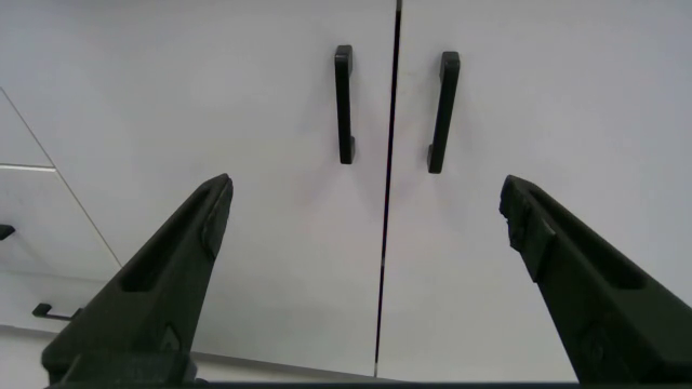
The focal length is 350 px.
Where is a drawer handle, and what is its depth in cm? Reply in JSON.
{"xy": [450, 66], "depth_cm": 23.3}
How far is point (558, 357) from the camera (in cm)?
44.9
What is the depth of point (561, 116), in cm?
25.8
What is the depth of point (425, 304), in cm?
42.9
